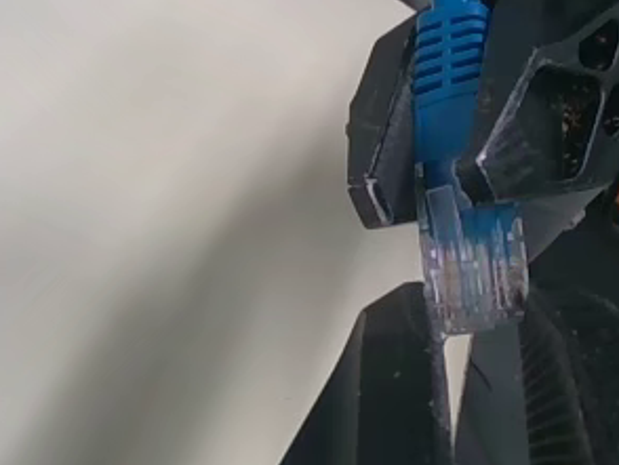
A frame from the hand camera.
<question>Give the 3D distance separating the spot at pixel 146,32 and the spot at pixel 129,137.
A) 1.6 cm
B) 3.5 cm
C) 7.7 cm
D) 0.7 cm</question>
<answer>C</answer>
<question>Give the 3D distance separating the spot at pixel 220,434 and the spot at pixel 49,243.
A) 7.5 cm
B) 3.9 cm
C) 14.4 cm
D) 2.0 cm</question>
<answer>A</answer>
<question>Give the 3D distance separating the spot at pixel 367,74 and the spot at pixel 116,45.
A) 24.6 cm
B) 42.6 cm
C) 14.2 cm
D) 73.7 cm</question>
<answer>A</answer>
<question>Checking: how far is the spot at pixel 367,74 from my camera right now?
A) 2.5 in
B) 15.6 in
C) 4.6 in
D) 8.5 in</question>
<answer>C</answer>
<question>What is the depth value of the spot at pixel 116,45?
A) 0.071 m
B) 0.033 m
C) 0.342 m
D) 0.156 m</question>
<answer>C</answer>
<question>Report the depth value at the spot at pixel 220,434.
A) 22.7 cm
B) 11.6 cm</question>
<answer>A</answer>
